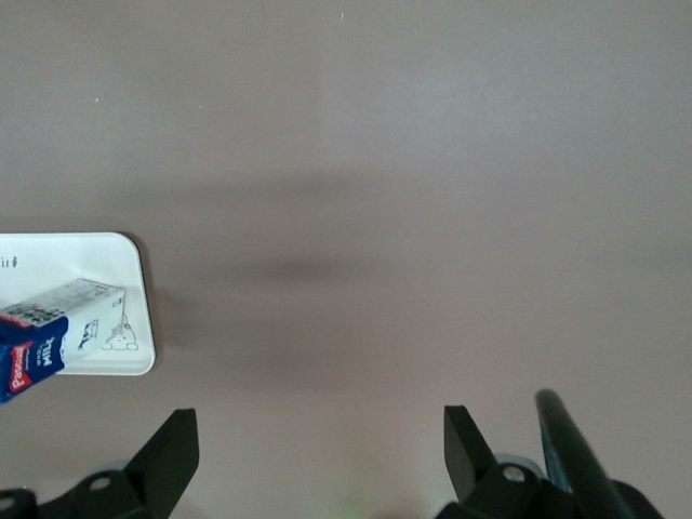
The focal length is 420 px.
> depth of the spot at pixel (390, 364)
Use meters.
It's about 0.606 meters away.
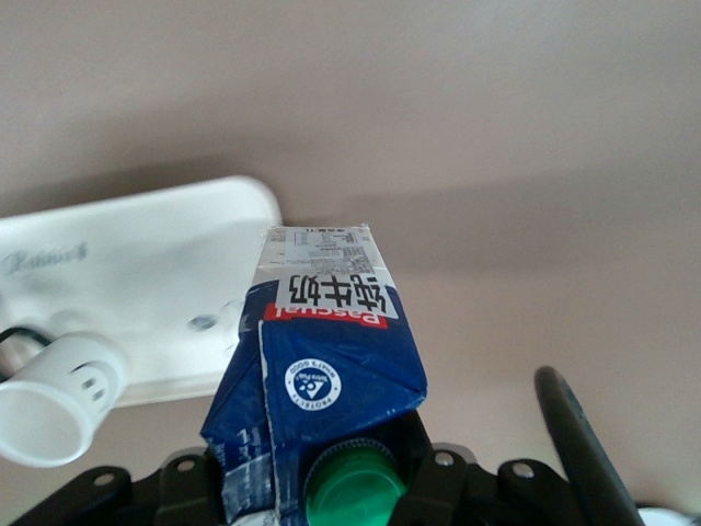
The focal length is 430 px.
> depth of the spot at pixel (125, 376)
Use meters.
It's about 0.444 meters away.
